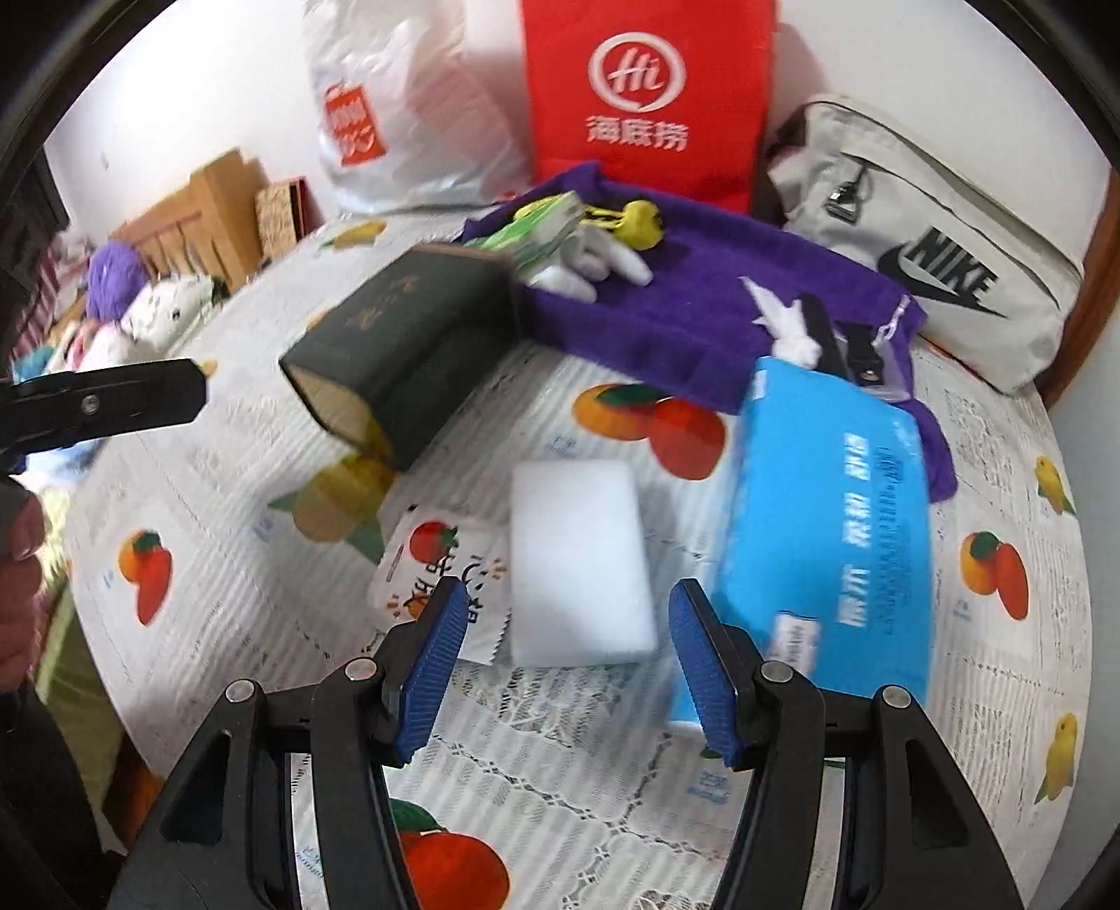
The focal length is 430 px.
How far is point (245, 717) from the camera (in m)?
0.053
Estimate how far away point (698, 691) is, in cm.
8.6
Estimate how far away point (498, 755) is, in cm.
13.9
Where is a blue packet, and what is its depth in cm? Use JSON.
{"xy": [826, 573], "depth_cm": 11.7}
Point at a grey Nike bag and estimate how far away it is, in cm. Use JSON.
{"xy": [865, 187], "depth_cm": 23.8}
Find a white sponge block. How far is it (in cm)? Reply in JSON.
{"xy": [581, 607], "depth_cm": 14.5}
